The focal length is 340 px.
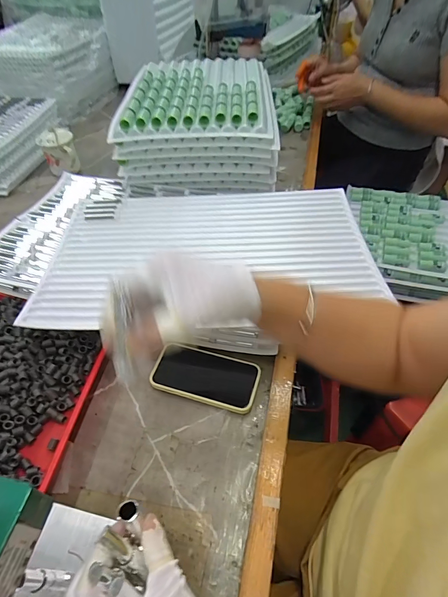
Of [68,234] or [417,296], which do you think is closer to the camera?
[68,234]

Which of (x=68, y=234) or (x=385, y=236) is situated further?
(x=385, y=236)

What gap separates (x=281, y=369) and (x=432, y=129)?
859mm

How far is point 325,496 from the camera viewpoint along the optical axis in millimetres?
445

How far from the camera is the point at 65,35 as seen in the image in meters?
1.149

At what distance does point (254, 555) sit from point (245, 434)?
5.16 inches

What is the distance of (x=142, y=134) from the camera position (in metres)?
0.645

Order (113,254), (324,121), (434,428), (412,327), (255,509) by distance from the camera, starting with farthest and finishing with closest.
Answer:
(324,121) > (113,254) > (255,509) > (412,327) > (434,428)

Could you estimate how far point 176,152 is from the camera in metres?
0.664

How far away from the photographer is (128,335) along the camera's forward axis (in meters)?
0.246

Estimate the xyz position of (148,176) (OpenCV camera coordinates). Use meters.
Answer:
(-0.152, -0.245, 0.701)

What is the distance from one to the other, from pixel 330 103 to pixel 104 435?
3.260ft

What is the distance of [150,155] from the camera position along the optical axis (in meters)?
0.667

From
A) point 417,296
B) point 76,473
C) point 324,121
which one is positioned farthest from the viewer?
point 324,121

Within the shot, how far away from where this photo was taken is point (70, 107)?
3.561ft

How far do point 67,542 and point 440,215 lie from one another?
103.4 centimetres

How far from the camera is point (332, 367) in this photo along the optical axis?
34.9 centimetres

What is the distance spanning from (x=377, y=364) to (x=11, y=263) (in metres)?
0.546

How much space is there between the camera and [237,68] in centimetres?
89.5

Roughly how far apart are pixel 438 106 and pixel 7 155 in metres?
1.084

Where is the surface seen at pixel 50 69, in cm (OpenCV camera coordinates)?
(-49.2, -64.5, 99.3)

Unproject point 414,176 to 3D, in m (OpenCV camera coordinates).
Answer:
(0.634, -0.404, 1.170)
